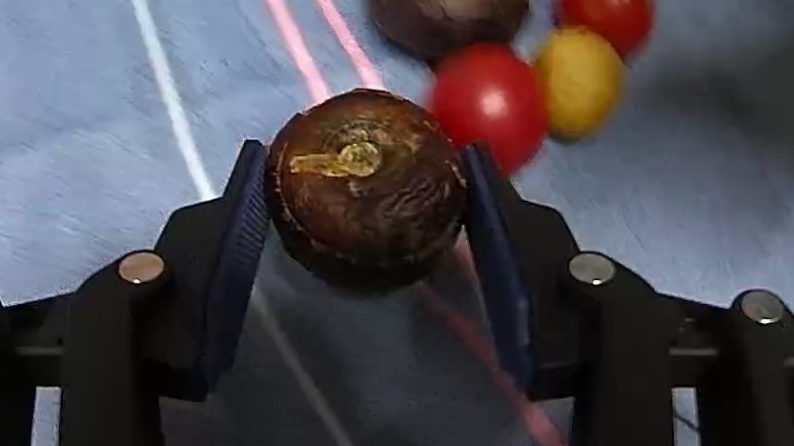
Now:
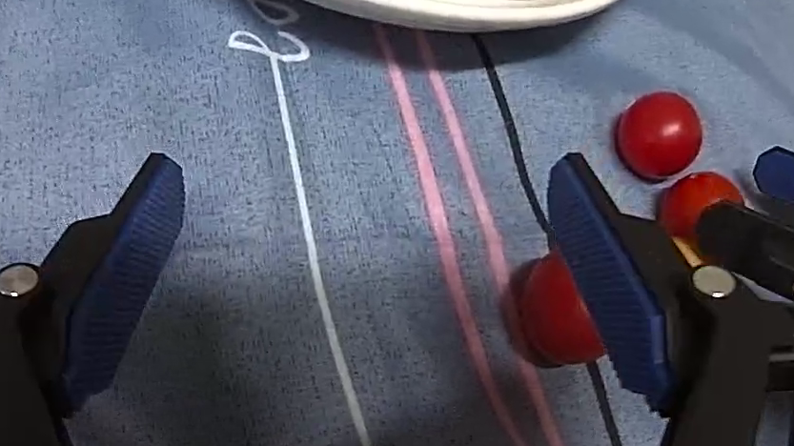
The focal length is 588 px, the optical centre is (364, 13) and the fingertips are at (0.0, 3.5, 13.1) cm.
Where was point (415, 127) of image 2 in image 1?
out of view
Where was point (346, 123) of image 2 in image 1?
out of view
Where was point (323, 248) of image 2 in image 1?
[183, 106]
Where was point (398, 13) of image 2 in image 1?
out of view
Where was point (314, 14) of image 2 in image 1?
out of view
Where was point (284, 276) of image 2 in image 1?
[146, 141]
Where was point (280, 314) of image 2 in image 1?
[148, 178]
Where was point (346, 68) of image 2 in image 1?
out of view
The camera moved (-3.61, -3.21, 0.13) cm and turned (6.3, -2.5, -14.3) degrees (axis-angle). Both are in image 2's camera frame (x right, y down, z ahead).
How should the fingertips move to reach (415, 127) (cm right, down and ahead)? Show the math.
Match in image 1: out of view, so can't triangulate
Depth by eye ≈ 17.4 cm
Right of the camera = (x - centre x) × depth / focal length = (415 - 364) × 17.4 / 588 = 1.5 cm
Down from the camera = (y - centre y) × depth / focal length = (127 - 13) × 17.4 / 588 = 3.4 cm
Offset = (right, down, depth) - fingertips = (1.5, 3.4, 17.4) - (0.0, 3.5, 13.1) = (1.5, -0.1, 4.3) cm
Would closing now pinch that exact spot? no
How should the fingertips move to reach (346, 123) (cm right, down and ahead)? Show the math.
Match in image 1: out of view, so can't triangulate
Depth by eye ≈ 16.9 cm
Right of the camera = (x - centre x) × depth / focal length = (346 - 364) × 16.9 / 588 = -0.5 cm
Down from the camera = (y - centre y) × depth / focal length = (123 - 13) × 16.9 / 588 = 3.2 cm
Offset = (right, down, depth) - fingertips = (-0.5, 3.2, 16.9) - (0.0, 3.5, 13.1) = (-0.5, -0.3, 3.8) cm
Would closing now pinch that exact spot? no
